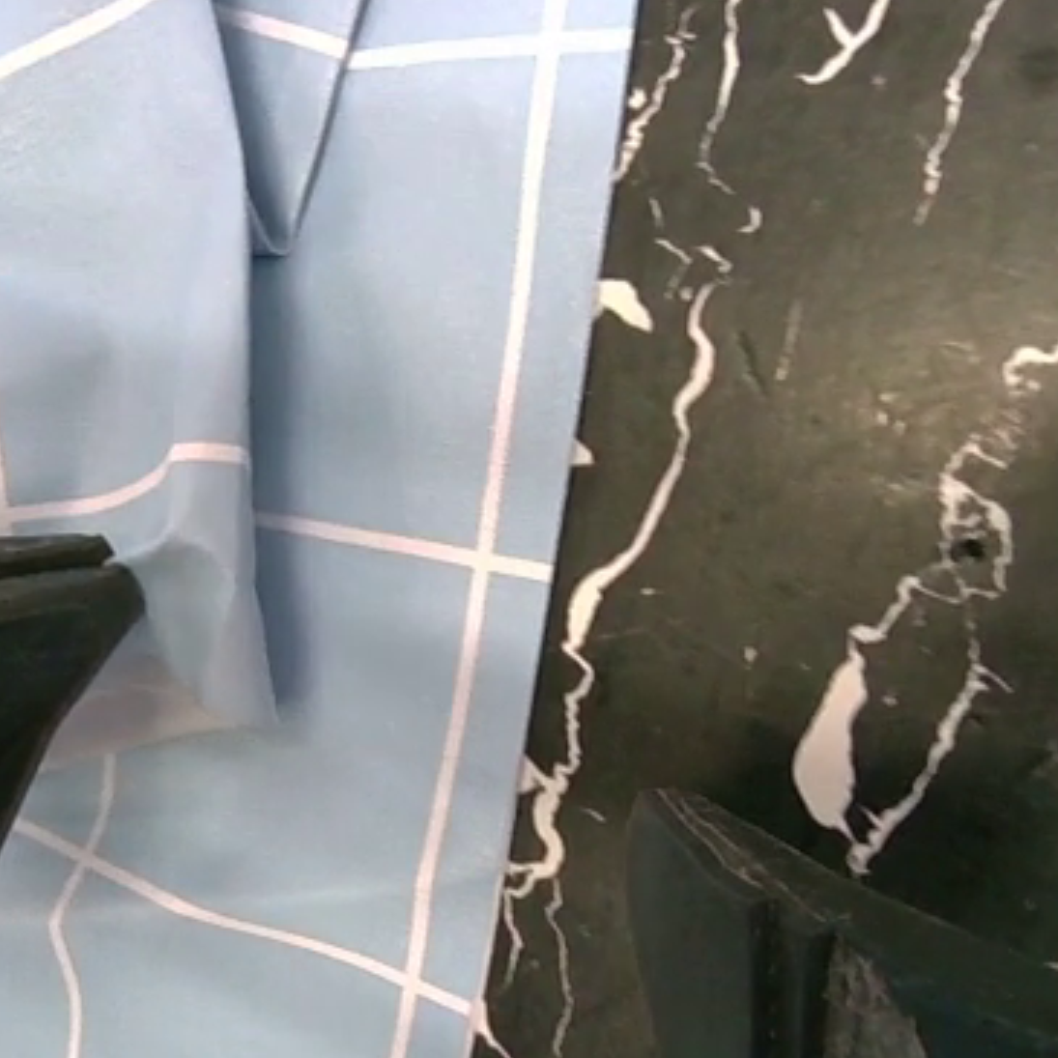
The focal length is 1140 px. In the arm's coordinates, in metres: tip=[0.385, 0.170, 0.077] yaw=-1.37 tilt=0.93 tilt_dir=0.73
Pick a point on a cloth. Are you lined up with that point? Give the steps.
Cloth: pixel (195, 271)
Going straight down, the gripper lands at: (497, 742)
Offset right in the picture ≈ -0.054 m
Offset up in the picture ≈ 0.084 m
Picture right, in the arm's axes = (cos(yaw), sin(yaw)) = (cos(-1.37), sin(-1.37)) = (0.199, -0.980)
Picture up, in the arm's axes = (-sin(yaw), cos(yaw)) = (0.980, 0.199)
Move = offset right × picture right + offset up × picture up = -0.054 × (0.199, -0.980) + 0.084 × (0.980, 0.199) = (0.072, 0.070) m
Goal = tip + move = (0.385, 0.170) + (0.072, 0.070) = (0.457, 0.240) m
Distance to move = √(0.072² + 0.070²) = 0.100 m
Lined up (within 0.02 m)? 0.100 ≥ 0.02, so no
